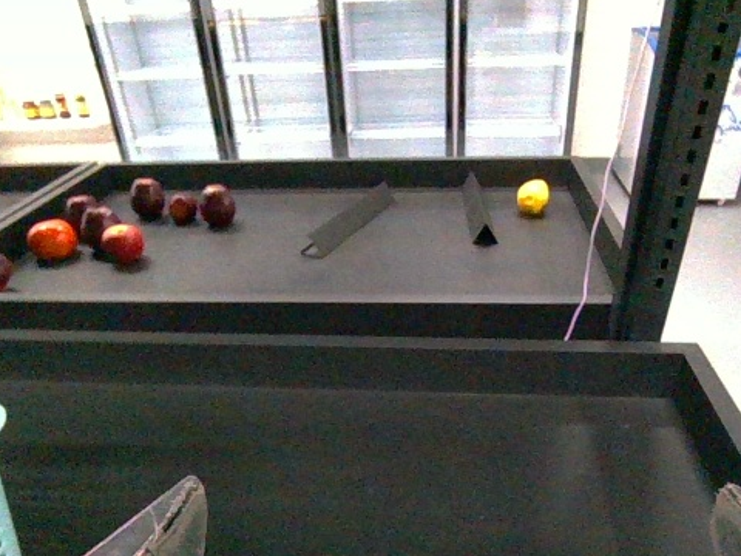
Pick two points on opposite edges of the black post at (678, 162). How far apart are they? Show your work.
Actual size ≈ 7.4 cm
Edge pixels: (637, 155), (704, 167)
Size in the image = sqrt((704 - 637)^2 + (167 - 155)^2) = 68 px
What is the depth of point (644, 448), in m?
0.729
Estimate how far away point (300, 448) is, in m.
0.745
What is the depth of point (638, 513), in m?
0.643
